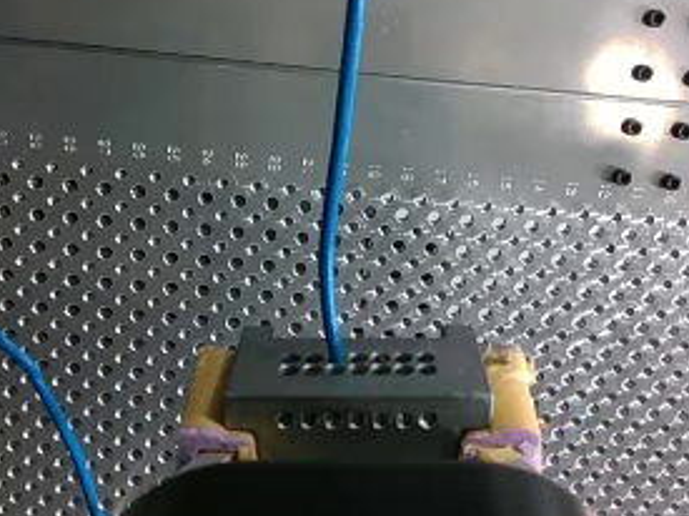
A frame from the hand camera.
**How far does the point at 630,88 lie from the point of view of this shot? Use mm. No need to be exact.**
Approximately 439 mm

**What's the range from the camera to the point at 575,76? Use mm. No need to be exact.**
Approximately 436 mm

**Find the depth of the point at 73,56. Use mm. No need to be exact.**
Approximately 432 mm

**What's the depth to the point at 23,244? Use mm. No need to be exact.**
Approximately 465 mm

**Tell me the distance between the camera and the point at 68,492. Use mm. No need to be exact.**
Approximately 516 mm

**Give me the range from the camera to the point at 66,36. Use mm. No need to be exact.**
Approximately 429 mm

**how far away is the point at 161,174 from the camera in this shot
Use mm. No need to be exact.**
Approximately 453 mm

**Compute the norm of the vector from the point at 66,36 to the point at 23,244. Use mm. No need to be exact.**
Approximately 128 mm

